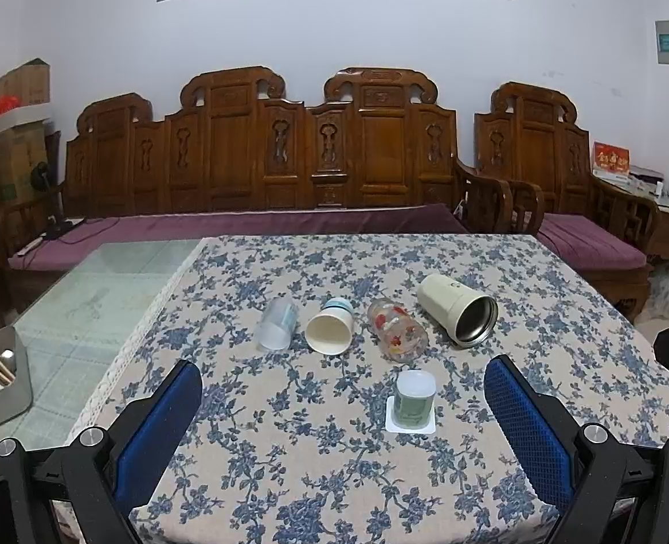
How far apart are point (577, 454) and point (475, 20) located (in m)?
1.88

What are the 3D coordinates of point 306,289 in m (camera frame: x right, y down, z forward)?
(-0.056, 0.036, 0.715)

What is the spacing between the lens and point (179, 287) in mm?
720

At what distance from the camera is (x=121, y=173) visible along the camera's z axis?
157.1 centimetres

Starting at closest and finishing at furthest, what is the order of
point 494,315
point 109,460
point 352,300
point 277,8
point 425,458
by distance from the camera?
1. point 109,460
2. point 425,458
3. point 494,315
4. point 352,300
5. point 277,8

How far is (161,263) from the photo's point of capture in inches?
32.69

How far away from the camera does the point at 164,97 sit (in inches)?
58.68

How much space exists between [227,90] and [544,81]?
1.60m

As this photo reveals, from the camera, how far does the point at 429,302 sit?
1.914 ft

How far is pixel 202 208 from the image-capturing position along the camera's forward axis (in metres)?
1.62

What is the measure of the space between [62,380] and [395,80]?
163.0 centimetres

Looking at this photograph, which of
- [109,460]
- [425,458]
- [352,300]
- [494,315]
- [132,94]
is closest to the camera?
[109,460]

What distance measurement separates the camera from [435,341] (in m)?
0.56

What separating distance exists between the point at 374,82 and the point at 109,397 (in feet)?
5.10

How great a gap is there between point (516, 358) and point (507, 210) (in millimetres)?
665

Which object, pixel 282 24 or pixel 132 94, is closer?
pixel 282 24

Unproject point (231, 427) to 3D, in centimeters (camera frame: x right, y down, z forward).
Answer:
(-13.2, 19.7, 40.3)

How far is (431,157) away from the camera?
60.16 inches

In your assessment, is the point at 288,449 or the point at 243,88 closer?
the point at 288,449

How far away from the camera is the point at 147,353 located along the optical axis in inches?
20.44

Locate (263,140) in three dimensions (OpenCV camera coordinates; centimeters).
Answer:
(-33.0, -60.4, 153.1)

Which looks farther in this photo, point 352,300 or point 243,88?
point 243,88

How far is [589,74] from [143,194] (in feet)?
8.21
